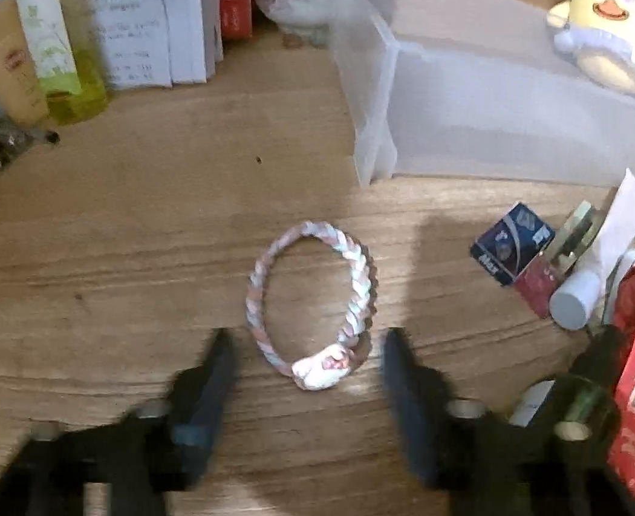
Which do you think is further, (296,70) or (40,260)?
(296,70)

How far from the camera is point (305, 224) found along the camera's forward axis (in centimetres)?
16.6

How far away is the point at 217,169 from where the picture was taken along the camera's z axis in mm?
188

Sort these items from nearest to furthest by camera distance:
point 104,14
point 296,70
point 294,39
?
1. point 104,14
2. point 296,70
3. point 294,39

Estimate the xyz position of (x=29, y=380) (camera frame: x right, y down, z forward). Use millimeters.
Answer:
(-120, 53, 115)

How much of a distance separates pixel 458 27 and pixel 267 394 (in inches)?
11.99

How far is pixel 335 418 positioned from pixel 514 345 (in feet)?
0.269

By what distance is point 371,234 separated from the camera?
0.554 feet

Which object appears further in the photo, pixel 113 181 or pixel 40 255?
pixel 113 181

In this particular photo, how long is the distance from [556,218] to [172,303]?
0.209 meters

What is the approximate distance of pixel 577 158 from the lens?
18.2 centimetres

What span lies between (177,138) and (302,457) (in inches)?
7.16

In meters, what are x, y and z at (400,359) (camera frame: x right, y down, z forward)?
(0.024, 0.029, 0.102)

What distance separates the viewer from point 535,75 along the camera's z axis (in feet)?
0.433

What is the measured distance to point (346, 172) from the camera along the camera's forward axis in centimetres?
19.2

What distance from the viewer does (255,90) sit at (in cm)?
23.5

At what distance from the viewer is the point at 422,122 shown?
0.157 meters
